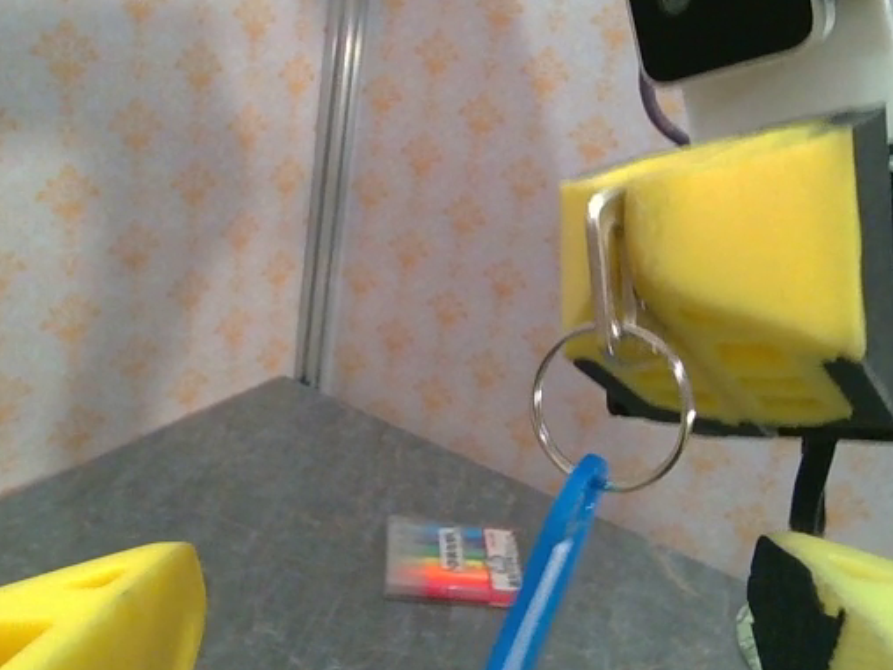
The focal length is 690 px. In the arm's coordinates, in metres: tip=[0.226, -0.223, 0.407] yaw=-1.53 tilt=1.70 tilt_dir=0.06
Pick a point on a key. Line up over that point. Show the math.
Key: pixel (600, 252)
Going straight down, the gripper lands: below the picture
Gap right in the picture ~ 0.008 m
Gap up in the picture ~ 0.013 m
Picture right, in the arm's axes = (cos(yaw), sin(yaw)) = (cos(-1.53), sin(-1.53)) = (0.041, -0.999)
Picture up, in the arm's axes = (-sin(yaw), cos(yaw)) = (0.999, 0.041)
Move = gap right * picture right + gap up * picture up = 0.008 * (0.041, -0.999) + 0.013 * (0.999, 0.041) = (0.013, -0.007) m
New position = tip + move = (0.226, -0.223) + (0.013, -0.007) = (0.239, -0.230) m
Distance to move = sqrt(0.013**2 + (-0.007)**2) = 0.015 m
Already lined up (within 0.02 m)? 0.015 < 0.02, so yes
